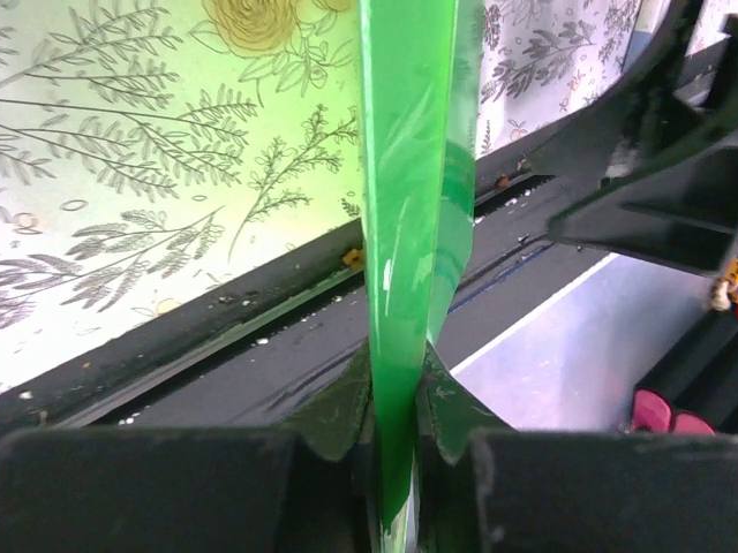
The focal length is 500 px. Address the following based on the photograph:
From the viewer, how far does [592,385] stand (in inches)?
23.25

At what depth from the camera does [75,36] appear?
0.580 ft

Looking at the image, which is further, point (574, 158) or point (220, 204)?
point (574, 158)

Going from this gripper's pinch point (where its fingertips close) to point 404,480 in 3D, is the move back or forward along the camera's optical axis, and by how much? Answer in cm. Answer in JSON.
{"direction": "back", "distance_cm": 4.7}

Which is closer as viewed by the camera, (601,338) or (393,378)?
(393,378)

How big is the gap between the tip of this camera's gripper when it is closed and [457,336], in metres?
0.238

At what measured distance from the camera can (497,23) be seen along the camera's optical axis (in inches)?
10.89

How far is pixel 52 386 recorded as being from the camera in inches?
8.90

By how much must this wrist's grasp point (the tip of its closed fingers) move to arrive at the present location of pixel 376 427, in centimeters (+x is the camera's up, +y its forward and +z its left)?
(-0.6, -6.3, 0.7)

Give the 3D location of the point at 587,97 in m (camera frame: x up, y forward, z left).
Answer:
(0.131, 0.352, -0.160)

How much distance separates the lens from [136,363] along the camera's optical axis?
244 millimetres

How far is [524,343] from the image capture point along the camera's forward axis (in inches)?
17.51

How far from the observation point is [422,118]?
0.071 metres

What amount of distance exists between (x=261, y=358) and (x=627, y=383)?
1.909 feet

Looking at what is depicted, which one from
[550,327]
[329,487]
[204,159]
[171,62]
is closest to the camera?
[329,487]

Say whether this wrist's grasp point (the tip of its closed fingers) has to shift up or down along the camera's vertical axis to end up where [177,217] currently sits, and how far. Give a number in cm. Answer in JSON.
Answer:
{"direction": "up", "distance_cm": 4.6}

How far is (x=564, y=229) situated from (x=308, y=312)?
14.7 centimetres

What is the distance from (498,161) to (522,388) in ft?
0.822

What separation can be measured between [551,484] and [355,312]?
0.279 m

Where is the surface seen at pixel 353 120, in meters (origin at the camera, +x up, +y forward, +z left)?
(0.078, 0.251, 0.007)

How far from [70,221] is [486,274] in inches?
10.45

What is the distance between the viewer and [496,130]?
312 millimetres

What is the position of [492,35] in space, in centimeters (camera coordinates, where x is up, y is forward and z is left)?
(13.8, 27.8, -7.1)

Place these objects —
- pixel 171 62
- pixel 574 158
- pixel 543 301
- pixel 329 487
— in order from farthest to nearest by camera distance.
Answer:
1. pixel 543 301
2. pixel 574 158
3. pixel 171 62
4. pixel 329 487

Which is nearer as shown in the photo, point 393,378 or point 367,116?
point 367,116

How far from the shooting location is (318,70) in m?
0.230

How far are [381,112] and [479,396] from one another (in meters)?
0.401
